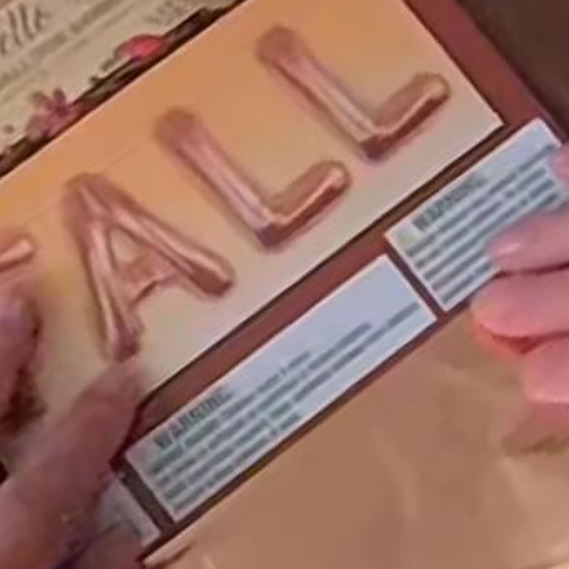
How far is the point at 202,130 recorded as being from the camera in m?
0.345

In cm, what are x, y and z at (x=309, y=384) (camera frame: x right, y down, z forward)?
(0.7, 2.8, 33.4)

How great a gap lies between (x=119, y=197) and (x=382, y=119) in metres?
0.078

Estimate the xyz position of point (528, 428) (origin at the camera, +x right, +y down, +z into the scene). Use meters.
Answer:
(0.063, 0.037, 0.316)

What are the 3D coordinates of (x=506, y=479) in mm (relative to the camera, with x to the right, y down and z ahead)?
(57, 50, 313)

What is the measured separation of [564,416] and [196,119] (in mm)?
130

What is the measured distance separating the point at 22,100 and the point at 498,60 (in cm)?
13.6

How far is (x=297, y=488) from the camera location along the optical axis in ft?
1.074

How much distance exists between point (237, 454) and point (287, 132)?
0.092 meters

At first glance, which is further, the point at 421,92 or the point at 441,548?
the point at 421,92

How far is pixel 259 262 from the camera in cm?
33.9

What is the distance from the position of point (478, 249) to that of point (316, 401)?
2.47 inches

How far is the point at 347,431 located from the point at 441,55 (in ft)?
0.365

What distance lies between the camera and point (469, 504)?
1.029ft

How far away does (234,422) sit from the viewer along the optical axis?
1.084ft

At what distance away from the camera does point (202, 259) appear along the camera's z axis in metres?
0.338

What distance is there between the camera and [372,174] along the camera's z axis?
345mm

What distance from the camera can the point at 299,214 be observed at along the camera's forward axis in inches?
13.46

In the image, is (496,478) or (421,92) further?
(421,92)

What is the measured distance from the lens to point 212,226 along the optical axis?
0.340m
